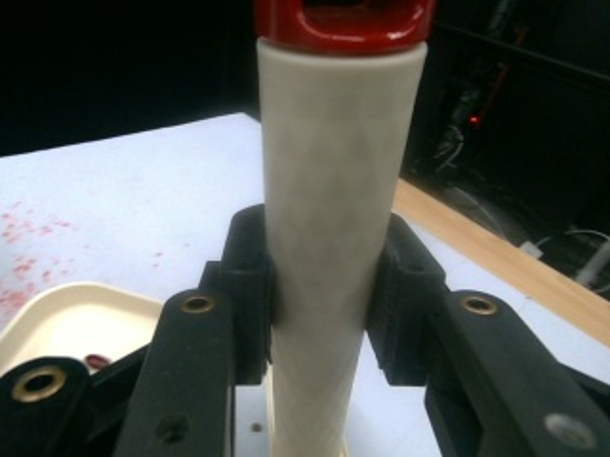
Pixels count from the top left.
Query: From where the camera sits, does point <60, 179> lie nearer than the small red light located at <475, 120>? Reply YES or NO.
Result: YES.
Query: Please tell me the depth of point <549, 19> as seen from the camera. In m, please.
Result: About 1.567 meters.
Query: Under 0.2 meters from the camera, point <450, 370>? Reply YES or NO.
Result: YES.
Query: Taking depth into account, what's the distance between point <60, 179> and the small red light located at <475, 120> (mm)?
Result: I get 1765 millimeters.
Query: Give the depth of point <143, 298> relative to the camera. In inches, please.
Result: 9.8 inches from the camera.
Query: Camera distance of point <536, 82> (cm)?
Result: Close to 158.2 centimeters.
